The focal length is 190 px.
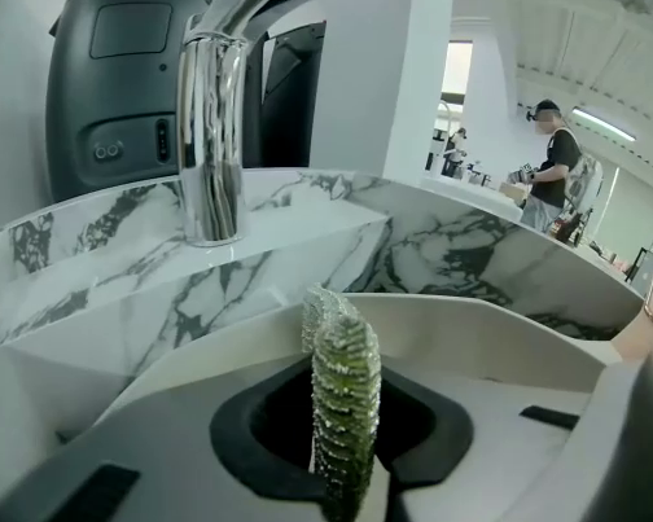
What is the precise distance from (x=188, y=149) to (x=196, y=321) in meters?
0.11

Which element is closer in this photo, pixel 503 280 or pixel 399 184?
pixel 503 280

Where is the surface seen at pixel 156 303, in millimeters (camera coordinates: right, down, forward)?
(-97, 25, 92)

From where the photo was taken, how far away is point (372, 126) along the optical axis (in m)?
0.34

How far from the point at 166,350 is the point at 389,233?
0.848 feet

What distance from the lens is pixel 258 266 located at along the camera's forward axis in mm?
133

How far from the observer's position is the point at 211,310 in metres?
0.12

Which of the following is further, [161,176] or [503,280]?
[161,176]

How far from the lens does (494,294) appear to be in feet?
0.57

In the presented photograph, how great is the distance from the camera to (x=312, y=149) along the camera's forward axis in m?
0.49

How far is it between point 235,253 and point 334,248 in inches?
3.57

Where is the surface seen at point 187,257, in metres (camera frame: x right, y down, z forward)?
(-0.092, -0.002, 0.115)

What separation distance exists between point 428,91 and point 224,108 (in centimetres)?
46.7

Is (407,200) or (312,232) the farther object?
(407,200)

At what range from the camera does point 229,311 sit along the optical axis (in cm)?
13.1

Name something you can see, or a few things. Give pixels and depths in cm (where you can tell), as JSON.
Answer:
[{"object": "green scrubber", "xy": [341, 364]}, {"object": "faucet", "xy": [211, 124], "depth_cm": 9.6}]

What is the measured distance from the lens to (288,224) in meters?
0.18

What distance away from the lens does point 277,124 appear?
0.72m
